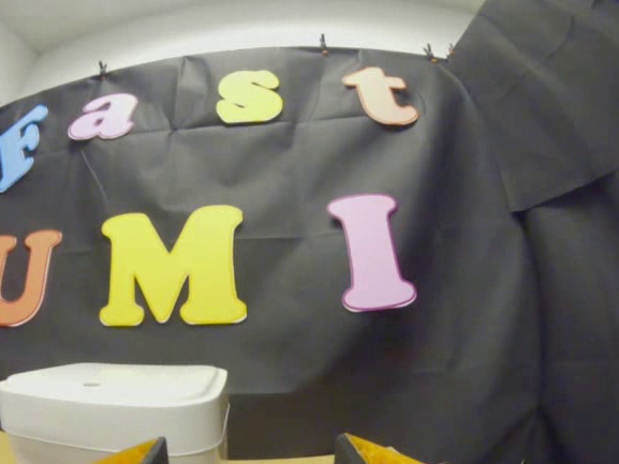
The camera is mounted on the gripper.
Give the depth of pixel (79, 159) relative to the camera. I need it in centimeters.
84.5 centimeters
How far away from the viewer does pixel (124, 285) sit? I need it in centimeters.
71.7 centimeters
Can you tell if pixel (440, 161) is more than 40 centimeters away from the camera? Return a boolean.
true
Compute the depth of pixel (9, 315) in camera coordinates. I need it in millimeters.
631 millimeters
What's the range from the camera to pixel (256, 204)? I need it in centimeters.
83.0 centimeters
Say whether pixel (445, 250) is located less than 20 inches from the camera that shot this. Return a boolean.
false
